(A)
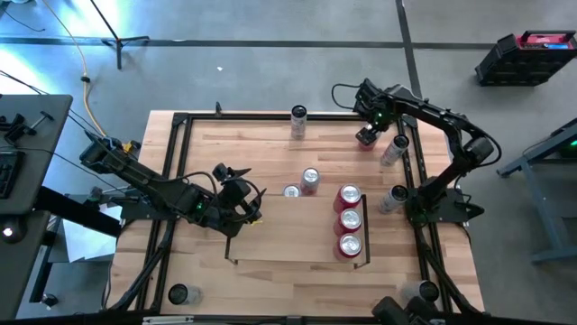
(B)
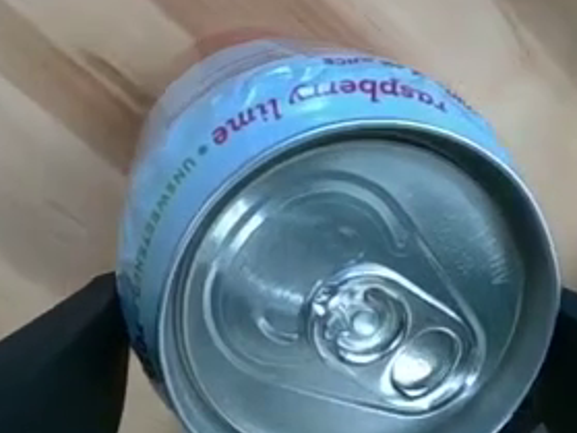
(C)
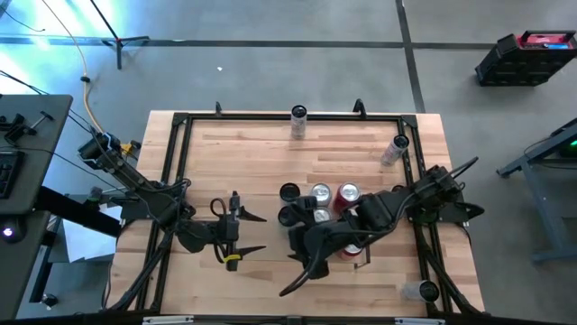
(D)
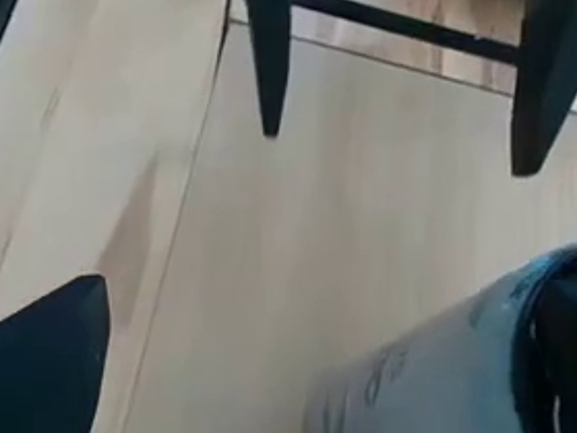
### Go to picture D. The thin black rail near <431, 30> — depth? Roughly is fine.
12 inches

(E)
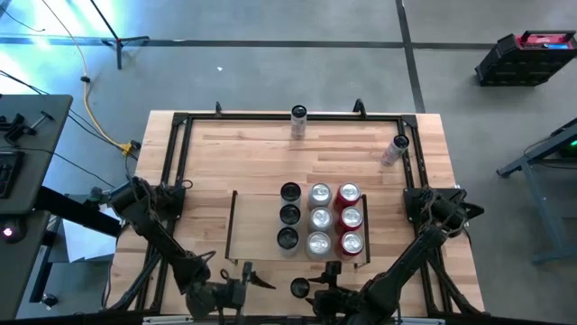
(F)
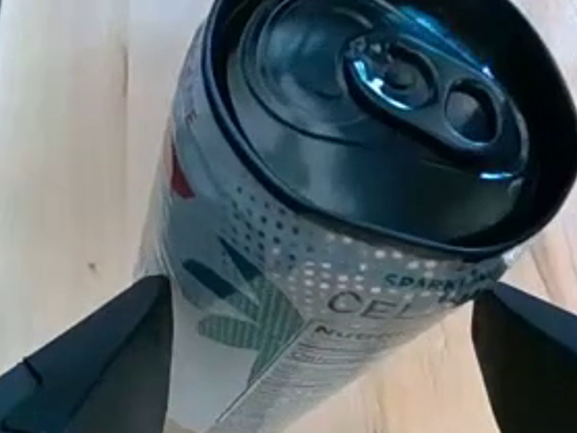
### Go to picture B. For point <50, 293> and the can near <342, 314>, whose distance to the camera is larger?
point <50, 293>

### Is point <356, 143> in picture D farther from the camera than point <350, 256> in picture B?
yes

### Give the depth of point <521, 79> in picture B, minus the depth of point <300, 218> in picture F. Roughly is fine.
5 inches

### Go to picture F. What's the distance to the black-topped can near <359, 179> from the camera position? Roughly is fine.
3 inches

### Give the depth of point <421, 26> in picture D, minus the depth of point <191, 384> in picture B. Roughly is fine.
8 inches

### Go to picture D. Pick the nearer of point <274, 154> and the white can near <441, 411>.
the white can near <441, 411>

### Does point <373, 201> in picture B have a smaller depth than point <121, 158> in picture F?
yes

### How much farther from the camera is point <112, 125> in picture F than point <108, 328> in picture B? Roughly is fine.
7 inches

